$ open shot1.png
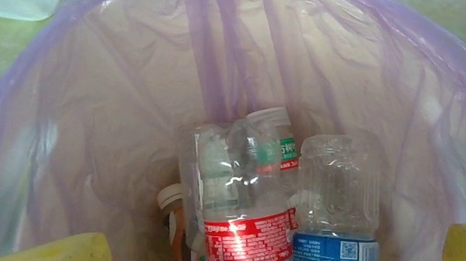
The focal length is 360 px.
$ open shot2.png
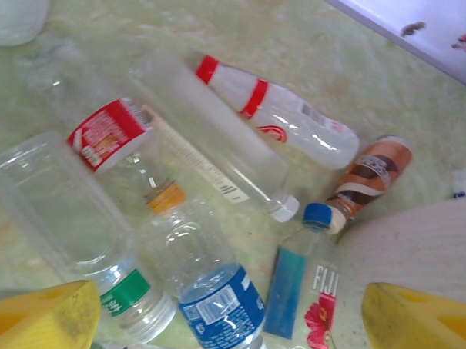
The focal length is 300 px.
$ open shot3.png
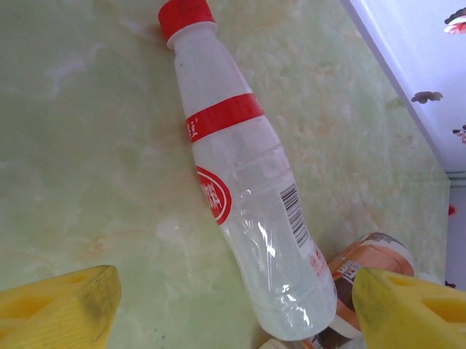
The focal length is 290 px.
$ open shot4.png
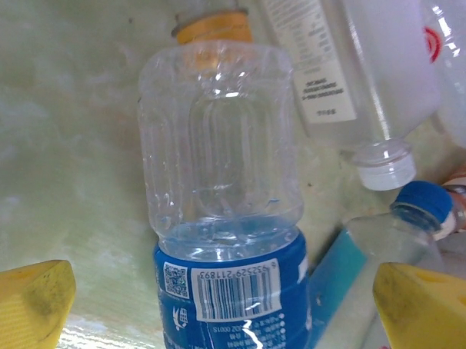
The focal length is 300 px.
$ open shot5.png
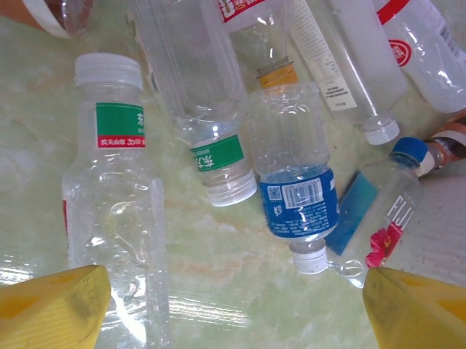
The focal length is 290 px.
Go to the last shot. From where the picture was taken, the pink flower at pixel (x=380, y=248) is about 0.263 m away.
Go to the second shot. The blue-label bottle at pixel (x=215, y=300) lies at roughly 0.229 m from the camera.
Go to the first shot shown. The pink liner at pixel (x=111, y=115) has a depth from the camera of 0.263 m.
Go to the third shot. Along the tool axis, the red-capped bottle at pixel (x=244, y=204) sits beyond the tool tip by 0.060 m.
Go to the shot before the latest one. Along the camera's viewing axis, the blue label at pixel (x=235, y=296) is 0.101 m out.
